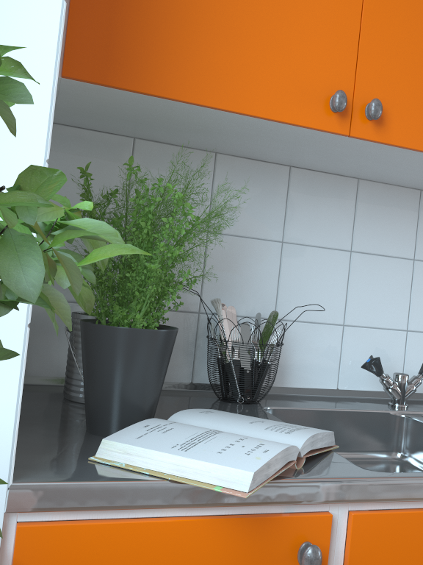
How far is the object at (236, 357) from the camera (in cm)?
143.7
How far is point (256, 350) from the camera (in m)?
1.432
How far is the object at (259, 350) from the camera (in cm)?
146.0
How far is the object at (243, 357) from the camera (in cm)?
144.9
